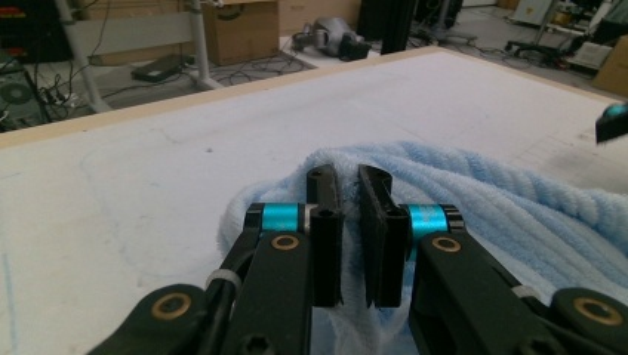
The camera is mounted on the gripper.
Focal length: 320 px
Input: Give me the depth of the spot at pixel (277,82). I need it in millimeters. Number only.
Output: 429
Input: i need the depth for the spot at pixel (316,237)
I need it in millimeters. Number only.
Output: 84
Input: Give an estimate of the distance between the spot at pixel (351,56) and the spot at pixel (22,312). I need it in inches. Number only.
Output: 98.2
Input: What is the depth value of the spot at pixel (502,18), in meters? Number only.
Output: 4.006
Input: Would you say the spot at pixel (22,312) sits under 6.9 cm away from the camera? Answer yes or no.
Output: no
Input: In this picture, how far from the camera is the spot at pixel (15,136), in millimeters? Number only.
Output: 285
